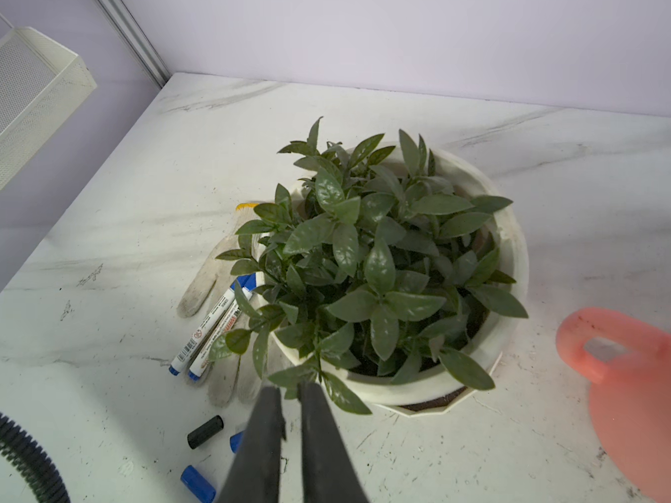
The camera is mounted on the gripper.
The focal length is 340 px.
end effector lateral offset to the blue cap at (204, 491) = Left by 0.072 m.
jaw tips to the blue cap at (204, 491) forward along the gripper's axis = 0.101 m.
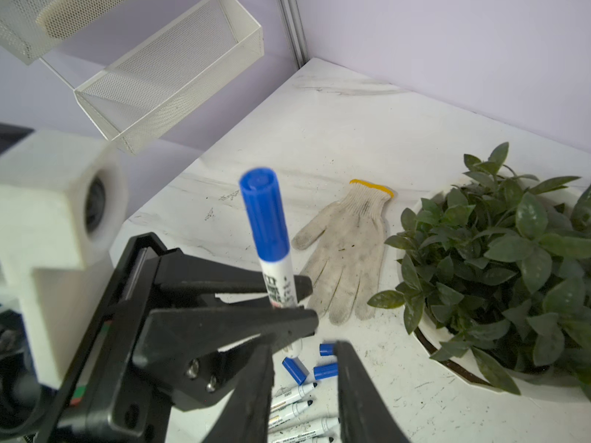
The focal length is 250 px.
end effector lateral offset to the plant at (562, 271) = Right by 0.151 m.
jaw tips to the plant at (562, 271) forward along the gripper's axis = 0.050 m.
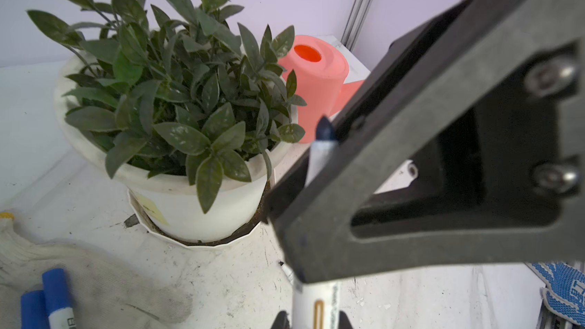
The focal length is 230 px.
end effector lateral offset to the white glove at (123, 307) = Left by 0.172 m.
jaw tips to the white glove at (123, 307) forward along the gripper's axis = 0.087 m.
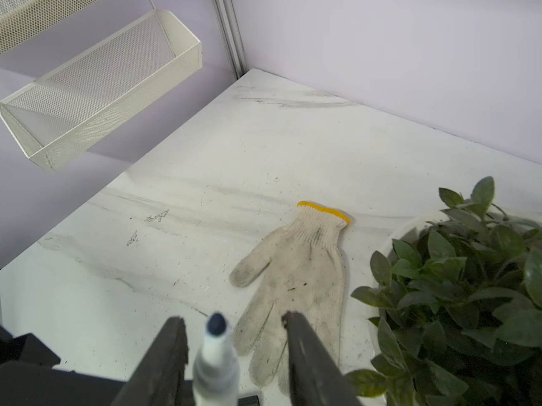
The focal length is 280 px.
end effector lateral offset to the plant at (508, 333) = Right by 0.117 m.
jaw tips to the plant at (508, 333) forward along the gripper's axis = 0.013 m.
